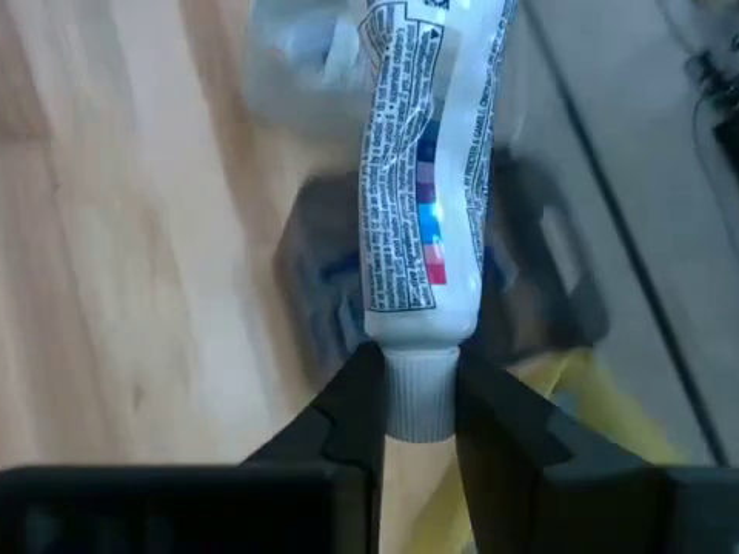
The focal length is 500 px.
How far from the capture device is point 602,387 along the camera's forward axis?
33.9cm

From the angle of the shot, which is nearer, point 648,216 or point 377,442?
point 377,442

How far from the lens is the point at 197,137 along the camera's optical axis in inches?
13.20

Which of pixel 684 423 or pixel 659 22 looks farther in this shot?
pixel 659 22

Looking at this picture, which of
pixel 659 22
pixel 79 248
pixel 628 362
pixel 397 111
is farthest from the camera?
pixel 659 22

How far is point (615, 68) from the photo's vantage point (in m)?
2.228

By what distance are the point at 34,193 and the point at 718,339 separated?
2290mm

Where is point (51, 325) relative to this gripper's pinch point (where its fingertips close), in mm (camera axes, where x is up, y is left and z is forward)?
(-7, 181, 157)

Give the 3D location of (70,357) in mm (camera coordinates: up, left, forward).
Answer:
(-43, 160, 266)

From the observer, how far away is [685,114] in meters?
2.367

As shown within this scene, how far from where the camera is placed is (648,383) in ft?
5.554

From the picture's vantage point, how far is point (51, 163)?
29.1cm

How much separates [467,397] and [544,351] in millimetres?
299

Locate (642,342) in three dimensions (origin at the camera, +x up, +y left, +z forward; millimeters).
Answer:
(-231, -964, 1748)

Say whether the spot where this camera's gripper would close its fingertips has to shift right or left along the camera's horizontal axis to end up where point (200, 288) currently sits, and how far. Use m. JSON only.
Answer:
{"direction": "left", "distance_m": 0.114}

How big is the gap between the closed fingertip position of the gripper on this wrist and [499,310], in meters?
0.297

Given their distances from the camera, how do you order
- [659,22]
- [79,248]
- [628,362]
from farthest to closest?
[659,22] > [628,362] > [79,248]

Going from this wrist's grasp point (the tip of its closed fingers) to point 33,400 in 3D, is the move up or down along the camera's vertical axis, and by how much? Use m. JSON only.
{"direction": "down", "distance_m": 0.044}

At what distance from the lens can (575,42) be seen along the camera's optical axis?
7.090 ft

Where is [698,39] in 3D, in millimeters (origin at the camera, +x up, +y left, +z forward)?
(1277, -1766, 2659)

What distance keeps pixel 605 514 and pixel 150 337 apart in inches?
11.09

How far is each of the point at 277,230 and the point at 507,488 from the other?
0.289 metres

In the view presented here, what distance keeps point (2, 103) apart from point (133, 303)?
14.0cm

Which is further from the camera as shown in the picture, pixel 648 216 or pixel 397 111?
pixel 648 216

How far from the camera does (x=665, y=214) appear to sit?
204.5cm

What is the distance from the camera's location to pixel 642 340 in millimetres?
1748

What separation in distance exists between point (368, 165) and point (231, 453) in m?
0.238
